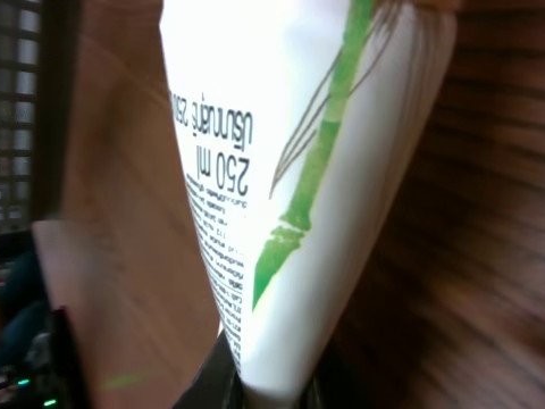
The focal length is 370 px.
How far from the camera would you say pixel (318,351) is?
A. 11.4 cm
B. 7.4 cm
B.
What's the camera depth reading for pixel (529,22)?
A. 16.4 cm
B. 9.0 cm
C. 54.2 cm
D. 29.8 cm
B.
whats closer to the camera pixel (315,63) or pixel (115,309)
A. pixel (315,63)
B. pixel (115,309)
A.
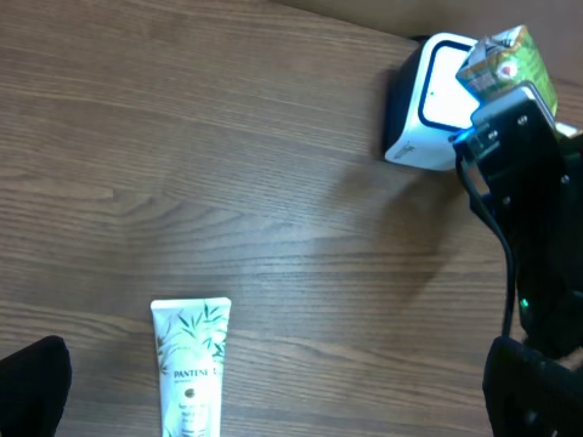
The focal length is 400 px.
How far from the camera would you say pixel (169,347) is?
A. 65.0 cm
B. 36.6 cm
B.
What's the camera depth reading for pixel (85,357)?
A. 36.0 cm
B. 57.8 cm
A.
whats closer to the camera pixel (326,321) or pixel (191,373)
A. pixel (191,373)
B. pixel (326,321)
A.
